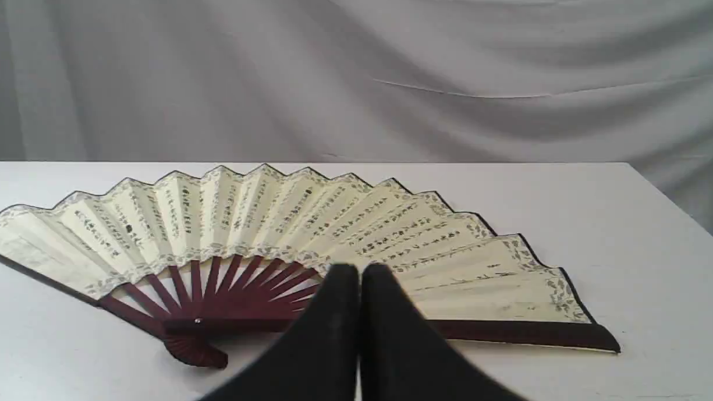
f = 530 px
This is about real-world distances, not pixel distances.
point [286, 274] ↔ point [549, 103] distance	118 cm
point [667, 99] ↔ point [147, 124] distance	140 cm
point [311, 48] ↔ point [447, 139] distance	45 cm
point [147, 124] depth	138 cm
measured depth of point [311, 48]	132 cm
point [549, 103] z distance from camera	143 cm
